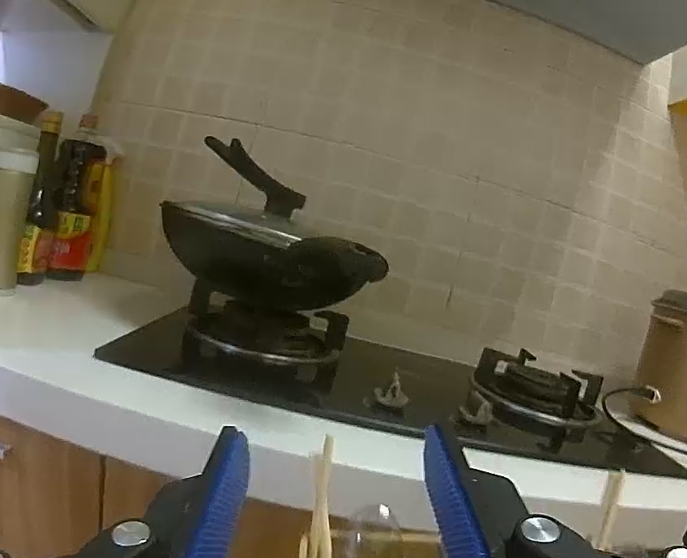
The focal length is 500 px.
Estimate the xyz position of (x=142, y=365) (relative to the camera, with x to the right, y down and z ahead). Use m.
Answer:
(-0.201, 0.084, 0.463)

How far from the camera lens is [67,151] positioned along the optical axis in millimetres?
743

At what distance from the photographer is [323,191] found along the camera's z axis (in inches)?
37.46

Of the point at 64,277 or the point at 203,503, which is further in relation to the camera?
the point at 64,277

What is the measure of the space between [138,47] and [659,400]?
122.0 cm

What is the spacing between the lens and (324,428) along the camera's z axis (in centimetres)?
44.1

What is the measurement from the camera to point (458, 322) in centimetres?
97.8

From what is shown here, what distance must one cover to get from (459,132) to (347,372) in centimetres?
57.0

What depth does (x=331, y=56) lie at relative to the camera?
3.053 ft

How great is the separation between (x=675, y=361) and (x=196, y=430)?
774 mm

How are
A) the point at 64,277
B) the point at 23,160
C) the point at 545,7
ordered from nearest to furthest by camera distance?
1. the point at 23,160
2. the point at 64,277
3. the point at 545,7

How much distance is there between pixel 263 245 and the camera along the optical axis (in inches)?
21.42

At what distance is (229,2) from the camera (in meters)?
0.914

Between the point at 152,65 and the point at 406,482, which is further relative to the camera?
the point at 152,65

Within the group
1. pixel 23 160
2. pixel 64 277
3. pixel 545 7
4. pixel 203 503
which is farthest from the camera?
pixel 545 7

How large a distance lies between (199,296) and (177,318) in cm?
4.6

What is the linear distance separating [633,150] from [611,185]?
110 mm

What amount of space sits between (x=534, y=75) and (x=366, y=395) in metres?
0.786

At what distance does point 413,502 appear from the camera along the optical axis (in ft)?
1.234

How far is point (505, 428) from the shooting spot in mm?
539

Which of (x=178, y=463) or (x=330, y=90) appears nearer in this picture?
(x=178, y=463)

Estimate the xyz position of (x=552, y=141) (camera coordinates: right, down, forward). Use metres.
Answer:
(0.435, -0.294, 0.955)

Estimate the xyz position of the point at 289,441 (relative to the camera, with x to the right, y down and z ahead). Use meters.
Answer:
(-0.044, 0.133, 0.393)
